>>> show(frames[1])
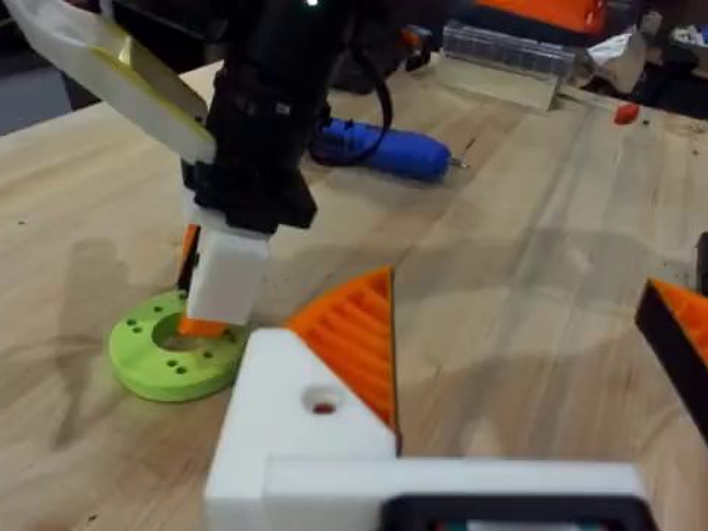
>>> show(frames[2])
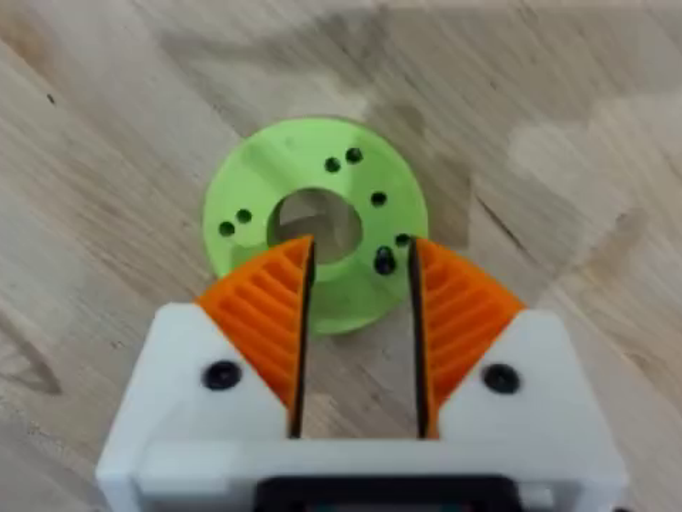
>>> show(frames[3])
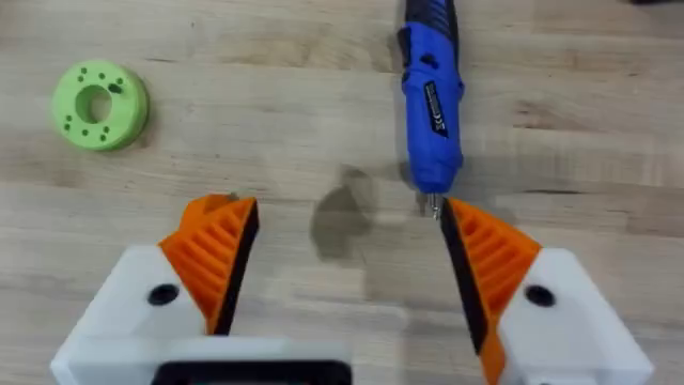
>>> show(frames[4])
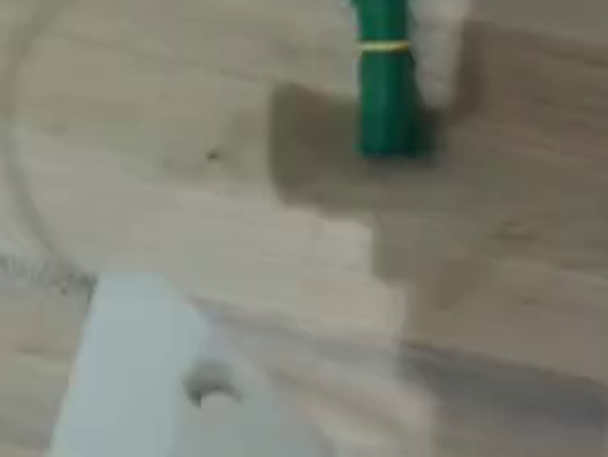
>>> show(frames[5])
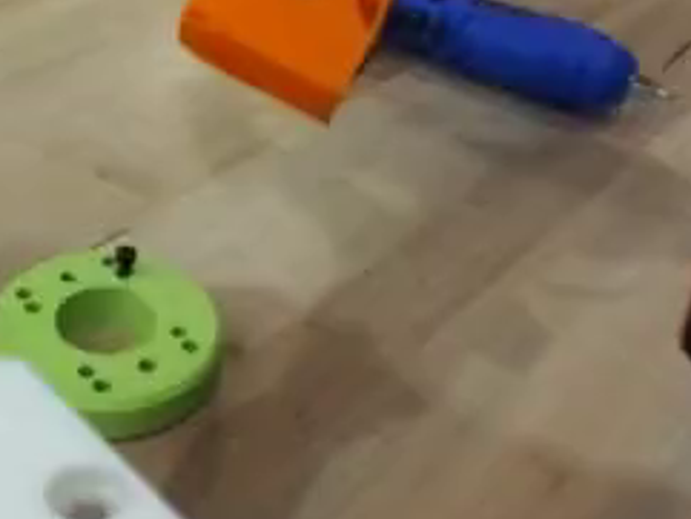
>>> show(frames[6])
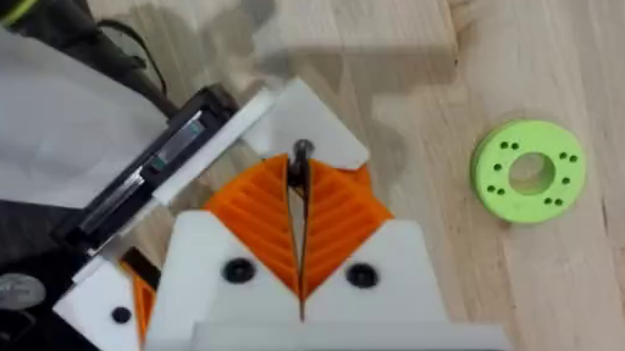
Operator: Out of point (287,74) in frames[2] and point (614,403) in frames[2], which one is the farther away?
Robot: point (614,403) in frames[2]
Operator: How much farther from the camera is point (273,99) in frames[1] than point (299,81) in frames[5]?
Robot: 0.055m
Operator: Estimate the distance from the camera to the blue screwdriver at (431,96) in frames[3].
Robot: about 0.338m
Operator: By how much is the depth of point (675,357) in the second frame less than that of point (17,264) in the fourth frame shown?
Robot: 0.154m
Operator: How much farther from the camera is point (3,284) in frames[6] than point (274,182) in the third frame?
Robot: 1.071m
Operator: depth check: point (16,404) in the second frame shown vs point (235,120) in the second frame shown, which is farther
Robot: point (16,404) in the second frame shown
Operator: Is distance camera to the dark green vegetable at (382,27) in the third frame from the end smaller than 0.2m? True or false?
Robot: false
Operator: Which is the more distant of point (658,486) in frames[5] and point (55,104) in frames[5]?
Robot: point (55,104) in frames[5]
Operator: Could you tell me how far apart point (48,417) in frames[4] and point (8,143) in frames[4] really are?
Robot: about 0.128m
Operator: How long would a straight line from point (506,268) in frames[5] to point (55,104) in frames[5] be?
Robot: about 0.246m
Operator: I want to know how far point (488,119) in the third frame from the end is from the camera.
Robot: about 0.346m
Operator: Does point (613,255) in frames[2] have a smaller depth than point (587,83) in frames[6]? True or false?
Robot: true
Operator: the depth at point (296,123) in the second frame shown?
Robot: about 0.198m
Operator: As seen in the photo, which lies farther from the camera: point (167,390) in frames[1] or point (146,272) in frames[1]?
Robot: point (146,272) in frames[1]
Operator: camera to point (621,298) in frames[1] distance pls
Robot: about 0.454m
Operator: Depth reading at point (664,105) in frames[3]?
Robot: about 0.370m
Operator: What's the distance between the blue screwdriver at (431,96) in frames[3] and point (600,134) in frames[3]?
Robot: about 0.174m
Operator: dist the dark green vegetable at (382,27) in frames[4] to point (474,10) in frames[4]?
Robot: about 0.042m
